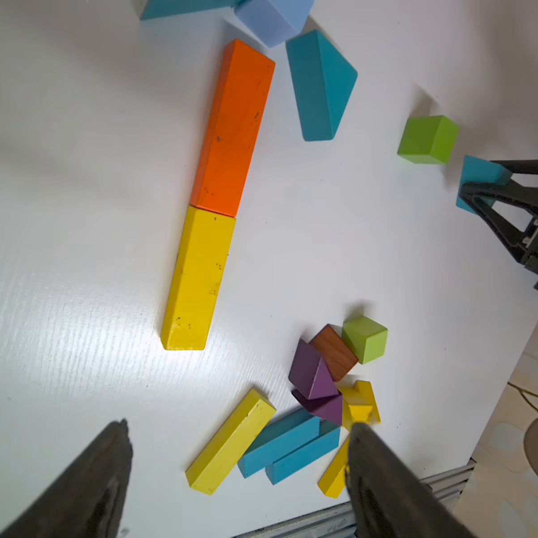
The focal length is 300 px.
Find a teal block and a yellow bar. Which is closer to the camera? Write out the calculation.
Teal block: pixel (322, 71), depth ~ 17.9 cm
Yellow bar: pixel (208, 471), depth ~ 25.1 cm
Depths: 17.9 < 25.1
Closer: teal block
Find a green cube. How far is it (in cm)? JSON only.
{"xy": [429, 137], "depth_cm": 24.6}
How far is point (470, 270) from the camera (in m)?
0.39
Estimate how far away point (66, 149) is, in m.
0.15
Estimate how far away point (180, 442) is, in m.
0.24
